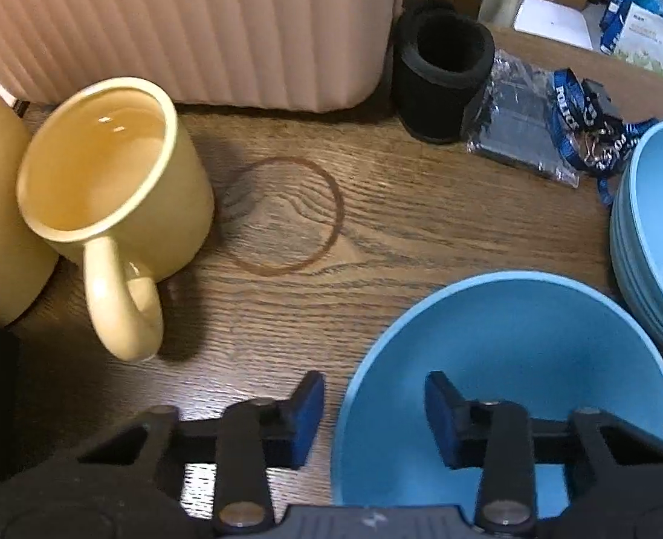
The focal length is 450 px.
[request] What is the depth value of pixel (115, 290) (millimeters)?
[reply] Around 178 mm.
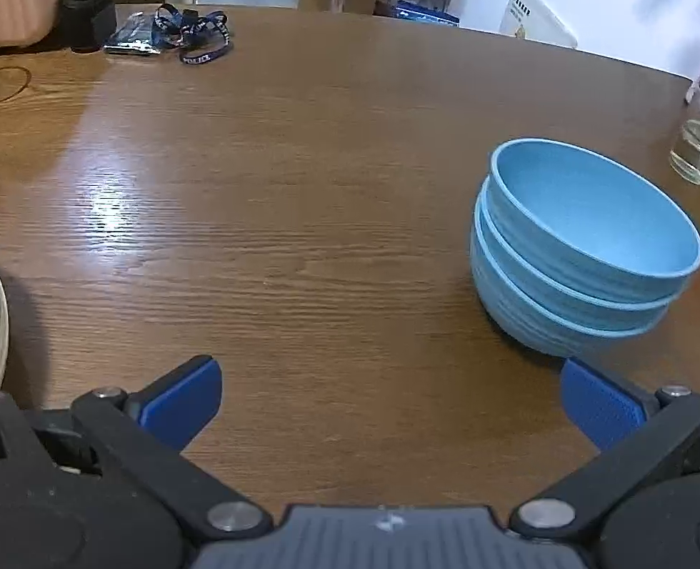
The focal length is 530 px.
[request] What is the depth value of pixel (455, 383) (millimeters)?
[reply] Around 330 mm.
